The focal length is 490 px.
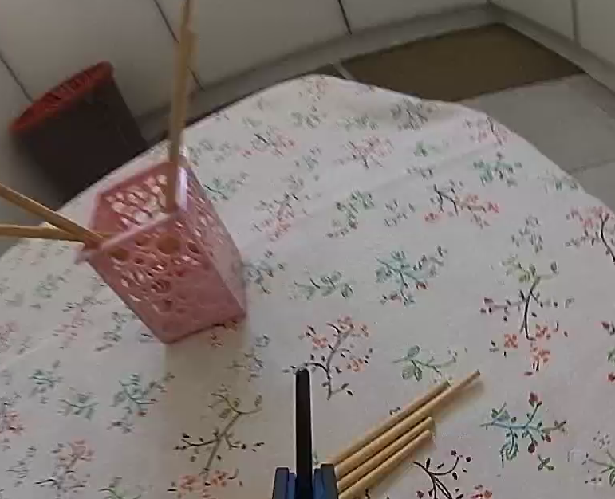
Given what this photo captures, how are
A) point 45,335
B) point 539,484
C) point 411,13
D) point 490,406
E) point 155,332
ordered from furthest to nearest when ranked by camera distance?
point 411,13, point 45,335, point 155,332, point 490,406, point 539,484

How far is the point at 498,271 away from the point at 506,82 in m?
0.855

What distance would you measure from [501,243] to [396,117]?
20.3cm

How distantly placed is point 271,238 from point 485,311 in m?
0.177

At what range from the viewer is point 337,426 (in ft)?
0.829

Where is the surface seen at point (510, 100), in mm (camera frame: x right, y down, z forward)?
(411, -328, 929)

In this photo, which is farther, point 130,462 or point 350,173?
point 350,173

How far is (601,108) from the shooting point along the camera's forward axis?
33.11 inches

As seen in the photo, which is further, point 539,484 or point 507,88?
point 507,88

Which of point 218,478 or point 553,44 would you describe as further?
point 553,44

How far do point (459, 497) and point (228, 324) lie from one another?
0.194 meters

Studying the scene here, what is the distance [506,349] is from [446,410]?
0.167ft

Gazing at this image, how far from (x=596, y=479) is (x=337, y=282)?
0.669 feet

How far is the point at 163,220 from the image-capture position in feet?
0.878

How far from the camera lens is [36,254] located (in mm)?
515

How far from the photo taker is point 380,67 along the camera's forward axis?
1.176 meters

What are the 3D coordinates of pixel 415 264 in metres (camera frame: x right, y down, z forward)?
(0.072, 0.008, 0.321)

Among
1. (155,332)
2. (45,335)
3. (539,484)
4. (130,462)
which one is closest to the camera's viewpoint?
(539,484)

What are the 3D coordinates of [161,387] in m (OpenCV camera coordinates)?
(-0.099, 0.090, 0.312)

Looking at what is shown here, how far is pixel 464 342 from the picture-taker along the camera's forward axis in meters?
0.266

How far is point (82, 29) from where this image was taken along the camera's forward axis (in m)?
1.027

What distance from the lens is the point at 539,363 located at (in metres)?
0.242

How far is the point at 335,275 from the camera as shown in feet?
1.098
